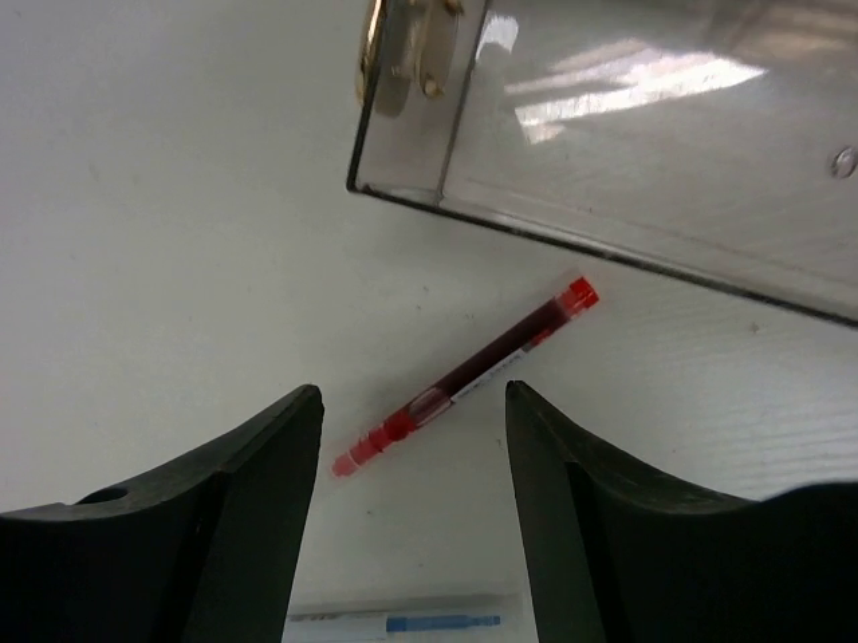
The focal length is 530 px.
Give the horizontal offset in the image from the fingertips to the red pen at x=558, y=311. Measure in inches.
1.8 inches right
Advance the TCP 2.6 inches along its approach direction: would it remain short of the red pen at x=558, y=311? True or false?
False
